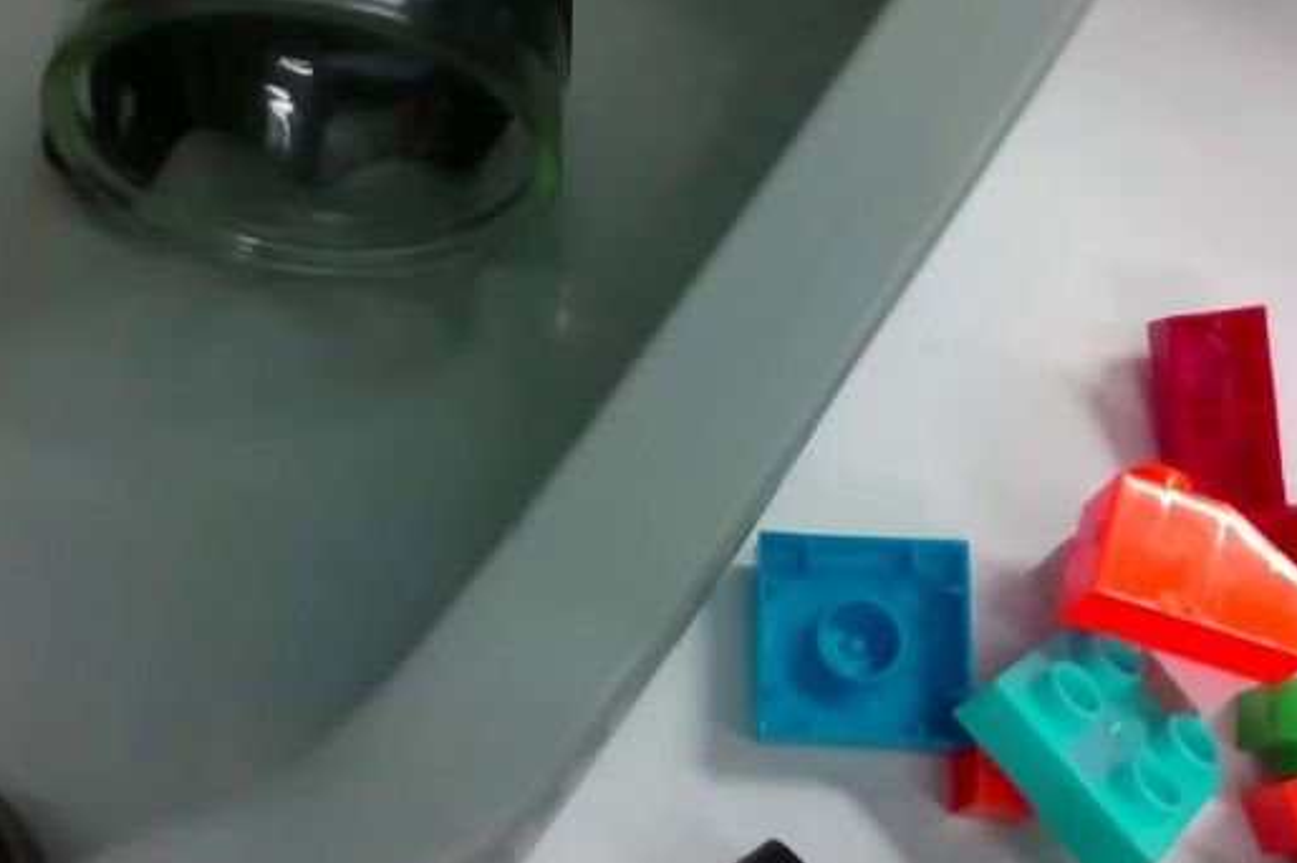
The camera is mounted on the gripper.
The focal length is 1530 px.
> Is the blue block at (x=864, y=642) more than 1.9 cm wide? Write 1 for yes and 0 for no.
1
> hey, quick one: which side does the blue block at (x=864, y=642) need to scoot toward to be centred horizontally in the picture?
left
